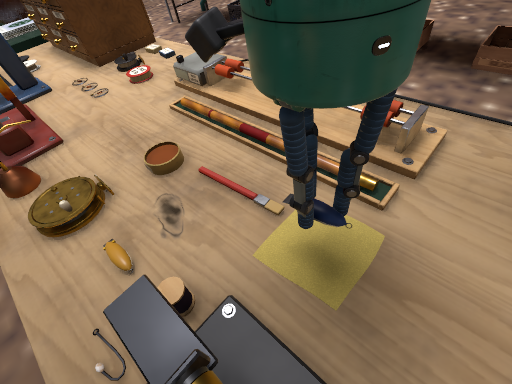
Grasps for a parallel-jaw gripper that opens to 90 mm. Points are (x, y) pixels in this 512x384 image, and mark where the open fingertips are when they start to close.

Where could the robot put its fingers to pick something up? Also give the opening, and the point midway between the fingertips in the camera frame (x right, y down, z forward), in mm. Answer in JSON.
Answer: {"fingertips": [[107, 270], [135, 247]], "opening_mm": 44, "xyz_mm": [-187, 92, 372]}

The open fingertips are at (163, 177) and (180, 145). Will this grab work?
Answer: Yes

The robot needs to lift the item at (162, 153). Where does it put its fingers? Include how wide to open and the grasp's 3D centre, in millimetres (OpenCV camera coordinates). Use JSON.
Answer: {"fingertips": [[142, 171], [187, 151]], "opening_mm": 90, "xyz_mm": [-170, -58, 503]}

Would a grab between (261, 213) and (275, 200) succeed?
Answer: No

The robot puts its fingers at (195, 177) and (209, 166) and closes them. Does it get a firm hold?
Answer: No

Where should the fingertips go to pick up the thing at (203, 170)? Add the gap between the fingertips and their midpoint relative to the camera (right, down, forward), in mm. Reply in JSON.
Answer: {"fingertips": [[230, 196], [243, 183]], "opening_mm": 34, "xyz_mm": [-30, -4, 431]}

